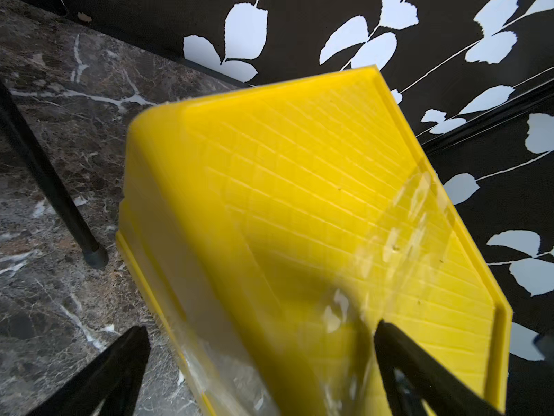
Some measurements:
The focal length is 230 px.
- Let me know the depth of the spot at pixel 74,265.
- around 21.4 centimetres
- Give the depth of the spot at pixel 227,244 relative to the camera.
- around 7.5 centimetres
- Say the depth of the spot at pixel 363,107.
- around 15.9 centimetres
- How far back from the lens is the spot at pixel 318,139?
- around 12.1 centimetres
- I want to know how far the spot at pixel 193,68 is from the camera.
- around 36.7 centimetres
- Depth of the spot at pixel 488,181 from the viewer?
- around 66.7 centimetres
